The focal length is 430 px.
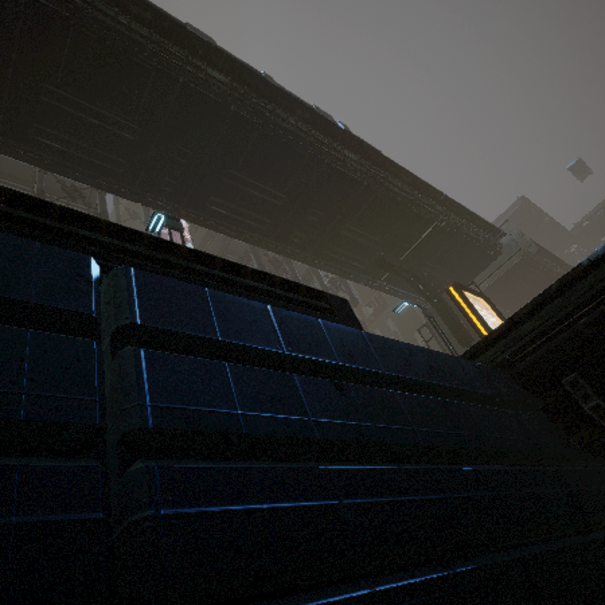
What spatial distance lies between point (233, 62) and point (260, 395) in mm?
13770

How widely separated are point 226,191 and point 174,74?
4262 mm

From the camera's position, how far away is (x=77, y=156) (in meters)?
13.8

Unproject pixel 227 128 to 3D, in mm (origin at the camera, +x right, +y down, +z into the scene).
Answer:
(-2553, -5774, 14911)

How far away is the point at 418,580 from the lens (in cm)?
316

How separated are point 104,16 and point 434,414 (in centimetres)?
1321

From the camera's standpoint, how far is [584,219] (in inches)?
2286

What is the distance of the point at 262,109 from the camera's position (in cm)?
1525

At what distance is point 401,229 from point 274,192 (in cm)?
684

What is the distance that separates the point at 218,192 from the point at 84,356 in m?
14.5

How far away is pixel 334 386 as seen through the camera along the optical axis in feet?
14.2

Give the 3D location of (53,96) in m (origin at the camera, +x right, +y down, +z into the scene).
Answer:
(-7.21, -5.92, 12.46)

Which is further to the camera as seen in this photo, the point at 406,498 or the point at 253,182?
the point at 253,182

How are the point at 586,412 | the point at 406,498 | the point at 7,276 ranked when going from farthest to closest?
the point at 586,412
the point at 406,498
the point at 7,276

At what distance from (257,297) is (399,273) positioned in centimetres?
1688

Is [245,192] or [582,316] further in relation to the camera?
[245,192]

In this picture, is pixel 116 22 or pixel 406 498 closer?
pixel 406 498

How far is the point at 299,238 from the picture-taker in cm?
1935

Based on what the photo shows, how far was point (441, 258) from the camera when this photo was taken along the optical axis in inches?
929

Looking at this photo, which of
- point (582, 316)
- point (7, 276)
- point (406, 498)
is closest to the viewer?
point (7, 276)

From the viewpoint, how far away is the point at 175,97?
13680 mm

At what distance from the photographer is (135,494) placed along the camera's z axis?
2368 mm

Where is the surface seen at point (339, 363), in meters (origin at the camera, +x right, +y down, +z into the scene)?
(0.39, 0.67, 4.69)
